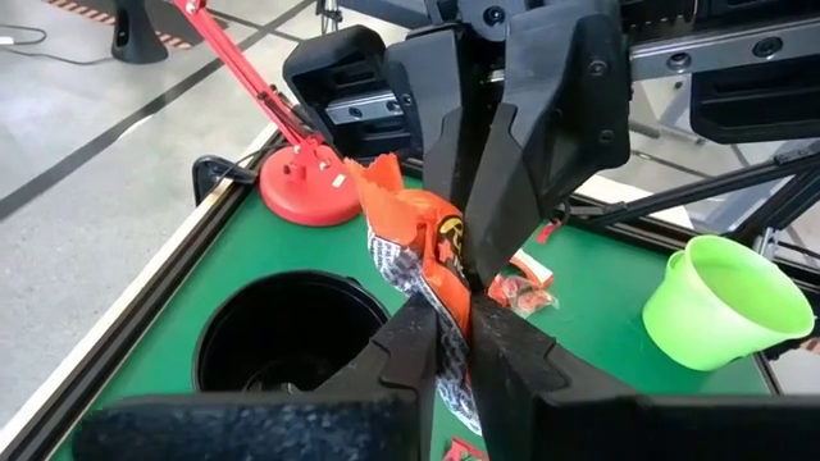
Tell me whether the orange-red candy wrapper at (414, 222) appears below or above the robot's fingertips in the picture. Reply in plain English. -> In the picture, the orange-red candy wrapper at (414, 222) is above the robot's fingertips.
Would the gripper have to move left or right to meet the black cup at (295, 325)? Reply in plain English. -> In the photo, the black cup at (295, 325) is found to the left of the gripper.
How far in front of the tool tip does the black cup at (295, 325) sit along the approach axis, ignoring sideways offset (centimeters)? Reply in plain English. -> The fingertips would draw even with the black cup at (295, 325) after a forward move of 23.1 centimeters.
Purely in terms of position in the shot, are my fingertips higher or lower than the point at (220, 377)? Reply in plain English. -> In the shot, the fingertips appear higher than the point at (220, 377).
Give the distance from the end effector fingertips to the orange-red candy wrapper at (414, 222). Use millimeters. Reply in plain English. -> The orange-red candy wrapper at (414, 222) is located 26 millimeters from the end effector's fingertips.
